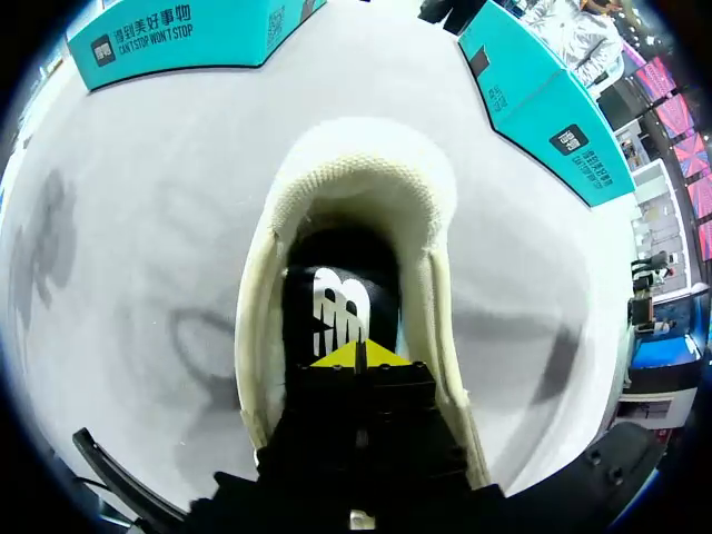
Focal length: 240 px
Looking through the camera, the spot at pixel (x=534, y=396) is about 19 cm away.
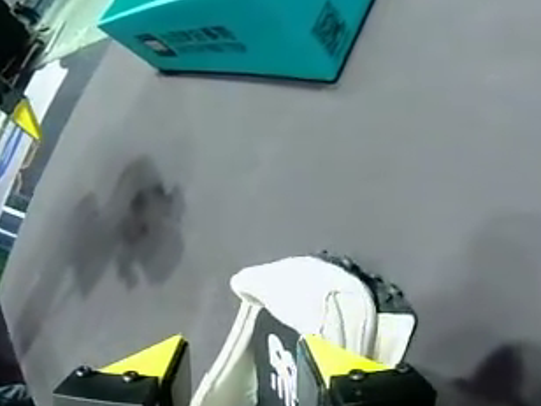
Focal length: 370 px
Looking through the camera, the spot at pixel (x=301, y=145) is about 35 cm away.
